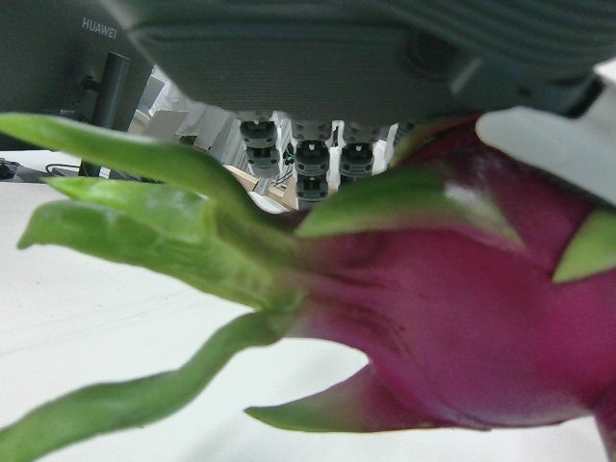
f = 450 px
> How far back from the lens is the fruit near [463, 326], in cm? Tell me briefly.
Approximately 10.9 cm.
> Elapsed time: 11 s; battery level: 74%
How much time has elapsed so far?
11 s
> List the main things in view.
Dragon fruit, white table, dark monitor, grey gripper parts, cables
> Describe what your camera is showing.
A pink dragon fruit with long green scales is seen close up above a white surface, with grey mechanical parts overhead and a dark HUAWEI screen in the background.
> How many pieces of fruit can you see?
One
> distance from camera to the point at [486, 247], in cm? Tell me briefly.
10.0 cm or so.
